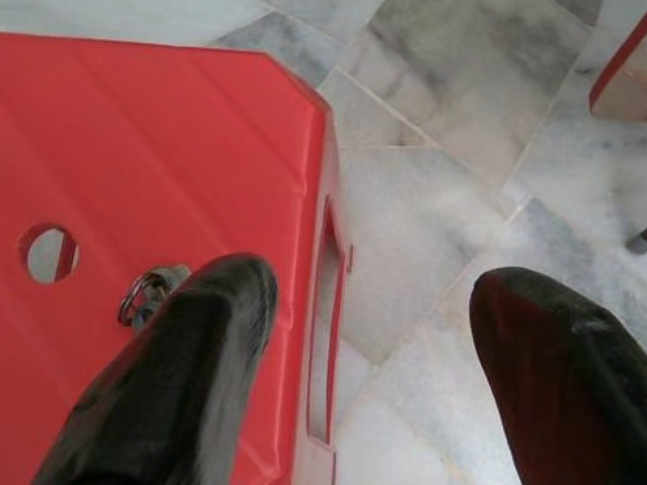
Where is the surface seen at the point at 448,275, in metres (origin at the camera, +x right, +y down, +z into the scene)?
(0.169, 0.044, 0.706)

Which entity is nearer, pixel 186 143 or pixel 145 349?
pixel 145 349

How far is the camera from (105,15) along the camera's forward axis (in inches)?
33.05

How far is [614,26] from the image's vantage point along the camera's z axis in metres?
0.836

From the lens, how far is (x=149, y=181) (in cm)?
27.3

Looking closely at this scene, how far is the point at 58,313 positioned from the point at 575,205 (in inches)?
27.27

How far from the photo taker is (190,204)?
26.8 centimetres

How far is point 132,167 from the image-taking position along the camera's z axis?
0.906 feet

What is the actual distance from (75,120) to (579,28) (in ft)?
2.695

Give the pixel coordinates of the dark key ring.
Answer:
(145, 296)

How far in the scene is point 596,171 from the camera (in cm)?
75.5

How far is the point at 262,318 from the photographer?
0.303ft

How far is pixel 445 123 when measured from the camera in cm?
77.6

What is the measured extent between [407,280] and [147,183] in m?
0.482

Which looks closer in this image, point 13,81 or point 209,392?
point 209,392

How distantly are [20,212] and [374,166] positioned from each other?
54.2cm

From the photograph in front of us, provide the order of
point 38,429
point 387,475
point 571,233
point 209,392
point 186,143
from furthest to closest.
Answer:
1. point 571,233
2. point 387,475
3. point 186,143
4. point 38,429
5. point 209,392

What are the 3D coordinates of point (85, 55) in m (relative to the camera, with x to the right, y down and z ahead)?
(-0.136, -0.106, 0.300)
